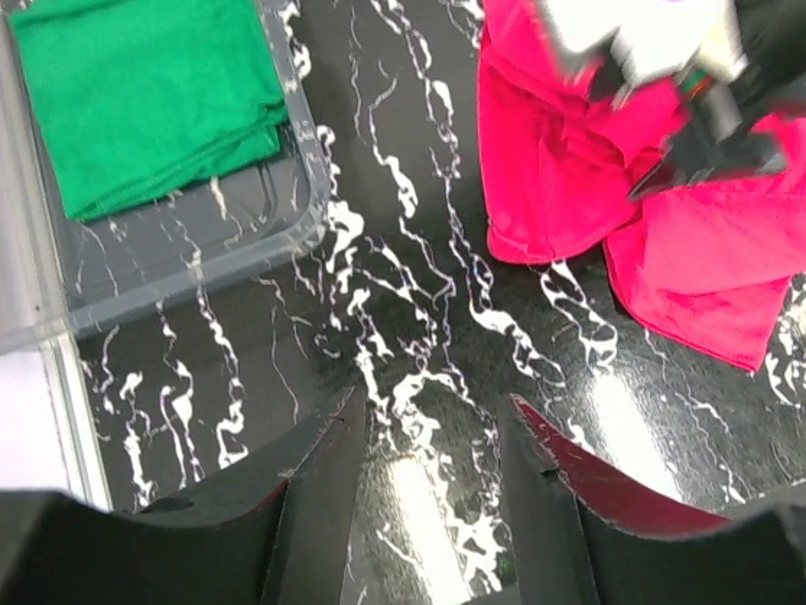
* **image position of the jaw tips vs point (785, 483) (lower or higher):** higher
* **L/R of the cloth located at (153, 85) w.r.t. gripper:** left
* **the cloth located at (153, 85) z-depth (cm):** 45.3
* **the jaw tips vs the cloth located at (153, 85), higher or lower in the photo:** lower
